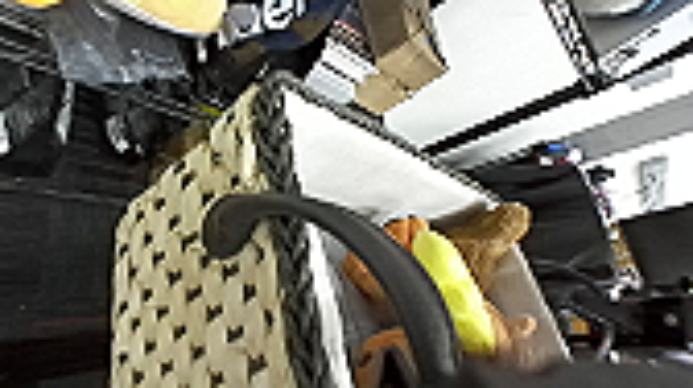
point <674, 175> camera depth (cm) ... 188
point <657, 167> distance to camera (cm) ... 181
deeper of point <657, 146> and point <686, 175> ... point <686, 175>
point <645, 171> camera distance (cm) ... 185
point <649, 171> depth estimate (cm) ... 184
